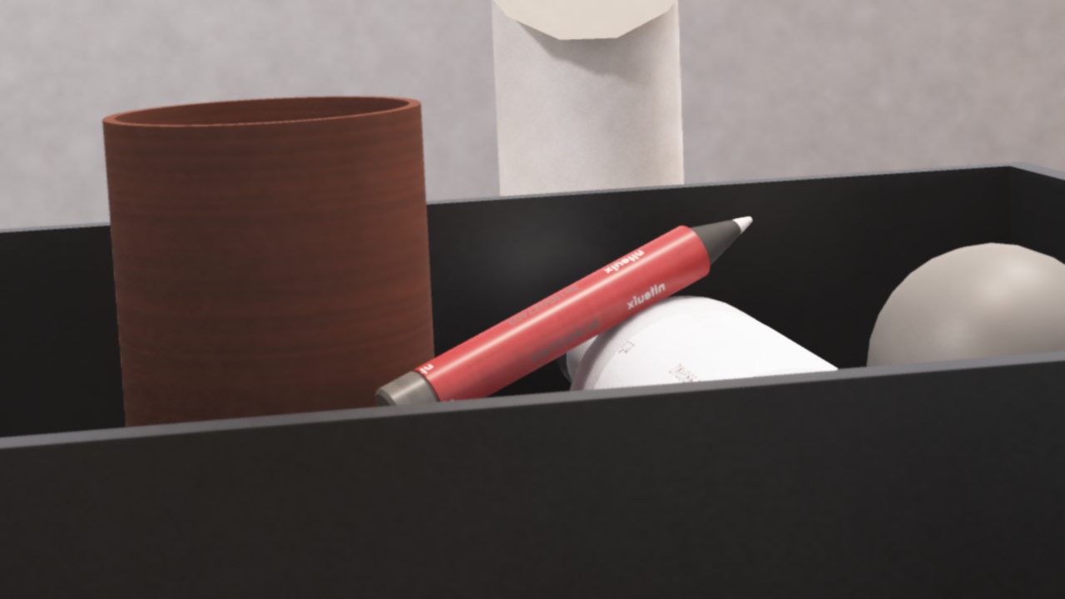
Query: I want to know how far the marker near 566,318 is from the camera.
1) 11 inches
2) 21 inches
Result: 2)
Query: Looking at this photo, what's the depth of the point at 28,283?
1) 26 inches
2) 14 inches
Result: 1)
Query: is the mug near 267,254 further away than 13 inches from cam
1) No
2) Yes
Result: 2)
